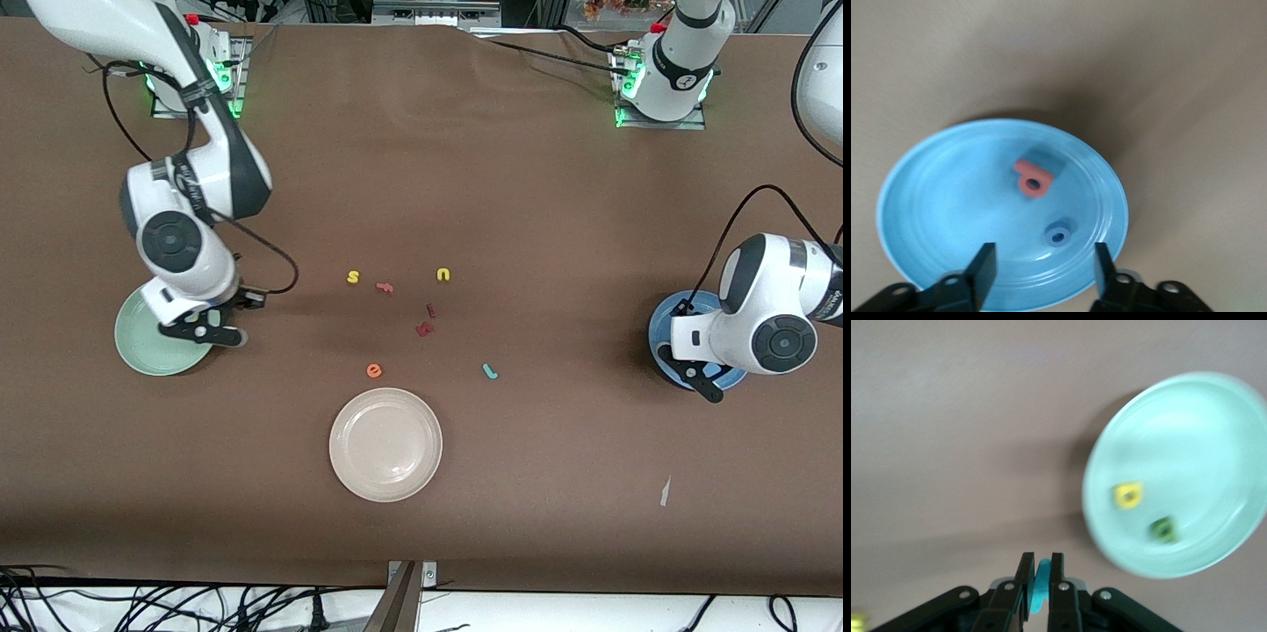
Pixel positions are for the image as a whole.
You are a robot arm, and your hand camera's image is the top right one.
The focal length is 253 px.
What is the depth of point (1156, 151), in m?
0.215
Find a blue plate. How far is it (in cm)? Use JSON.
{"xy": [929, 195], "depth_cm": 20.5}
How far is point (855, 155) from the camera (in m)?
0.189
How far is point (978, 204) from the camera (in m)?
0.214
